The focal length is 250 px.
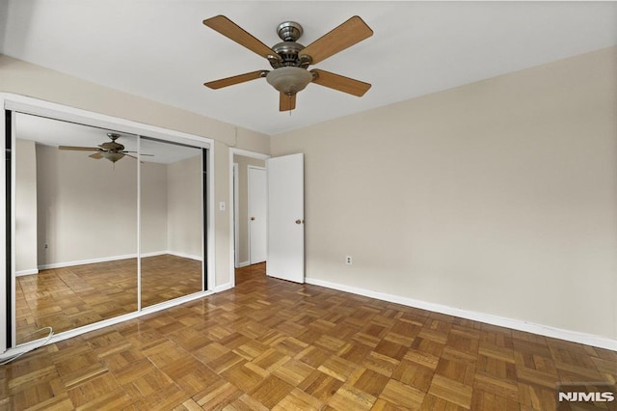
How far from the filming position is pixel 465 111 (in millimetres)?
2551

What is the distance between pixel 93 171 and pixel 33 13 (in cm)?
148

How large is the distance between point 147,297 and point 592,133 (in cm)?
471

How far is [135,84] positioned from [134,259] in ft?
6.12

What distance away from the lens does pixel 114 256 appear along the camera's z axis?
9.18 ft

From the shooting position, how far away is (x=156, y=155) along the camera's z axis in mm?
2969

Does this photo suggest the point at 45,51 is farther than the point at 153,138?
No

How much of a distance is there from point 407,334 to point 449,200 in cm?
144

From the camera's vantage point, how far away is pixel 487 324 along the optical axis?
2.42 meters

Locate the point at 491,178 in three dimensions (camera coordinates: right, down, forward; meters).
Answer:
(1.81, -0.26, 2.43)

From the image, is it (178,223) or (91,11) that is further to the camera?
(178,223)

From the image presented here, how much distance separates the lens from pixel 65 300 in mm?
2652

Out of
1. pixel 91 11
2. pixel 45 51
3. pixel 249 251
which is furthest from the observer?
pixel 249 251

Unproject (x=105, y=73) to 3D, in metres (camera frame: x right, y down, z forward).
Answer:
(-1.84, -1.20, 2.23)

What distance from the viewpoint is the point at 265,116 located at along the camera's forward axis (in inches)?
132

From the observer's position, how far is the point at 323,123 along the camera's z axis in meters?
3.62

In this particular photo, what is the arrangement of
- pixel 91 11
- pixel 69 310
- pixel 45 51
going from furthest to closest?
1. pixel 69 310
2. pixel 45 51
3. pixel 91 11

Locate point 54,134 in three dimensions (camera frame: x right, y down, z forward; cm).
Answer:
(-239, -67, 231)

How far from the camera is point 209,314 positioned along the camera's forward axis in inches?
107

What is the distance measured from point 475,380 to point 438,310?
1091 millimetres

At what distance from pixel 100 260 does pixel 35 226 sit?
0.69m

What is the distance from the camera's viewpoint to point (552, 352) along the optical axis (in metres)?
1.95

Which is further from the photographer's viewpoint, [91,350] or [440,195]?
[440,195]
